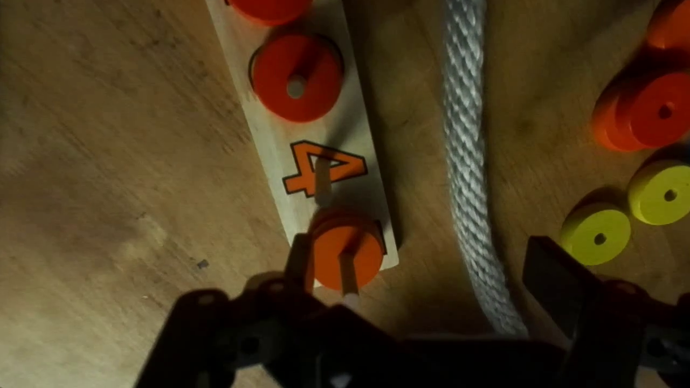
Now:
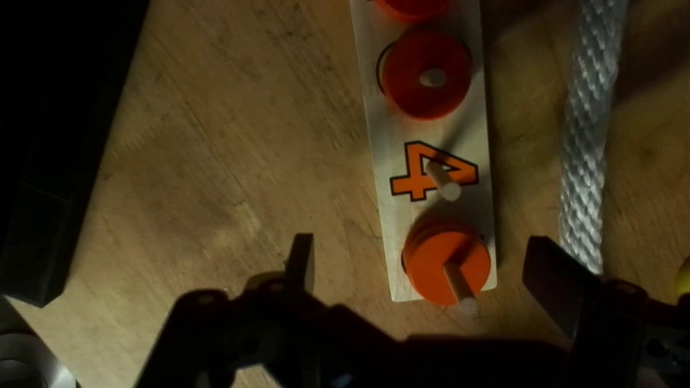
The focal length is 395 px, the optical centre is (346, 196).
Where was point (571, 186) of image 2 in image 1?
[454, 166]
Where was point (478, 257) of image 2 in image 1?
[370, 245]
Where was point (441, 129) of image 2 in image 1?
[323, 127]
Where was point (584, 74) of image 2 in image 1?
[453, 61]
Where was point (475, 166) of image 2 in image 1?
[362, 158]
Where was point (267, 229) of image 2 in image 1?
[174, 236]
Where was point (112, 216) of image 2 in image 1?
[11, 243]
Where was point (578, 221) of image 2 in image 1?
[463, 196]
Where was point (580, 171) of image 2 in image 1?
[460, 152]
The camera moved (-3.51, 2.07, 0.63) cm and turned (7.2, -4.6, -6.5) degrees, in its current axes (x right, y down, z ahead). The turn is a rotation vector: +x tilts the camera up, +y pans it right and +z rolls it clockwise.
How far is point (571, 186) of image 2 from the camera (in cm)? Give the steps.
Same point in image 1: (454, 166)
Lens distortion: small
Corrected for the turn = (454, 166) rotated by (-7.2, 4.6, 6.5) degrees = (489, 230)
Disparity in x = 489 - 571 = -82 px
Pixels from centre = 489 - 346 = 143 px
Depth = (focal length * move right - pixels from centre * move ahead) / disparity = (395 * (-3.51) - 143 * 0.63) / (-82) = (-1386.45 - 90.09) / (-82) = -1476.54 / (-82) = 18.0 cm
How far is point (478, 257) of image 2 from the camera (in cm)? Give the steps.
Same point in image 1: (370, 245)
Lens distortion: small
Corrected for the turn = (370, 245) rotated by (-7.2, 4.6, 6.5) degrees = (394, 301)
Disparity in x = 394 - 478 = -84 px
Pixels from centre = 394 - 346 = 48 px
Depth = (focal length * move right - pixels from centre * move ahead) / disparity = (395 * (-3.51) - 48 * 0.63) / (-84) = (-1386.45 - 30.24) / (-84) = -1416.69 / (-84) = 16.9 cm
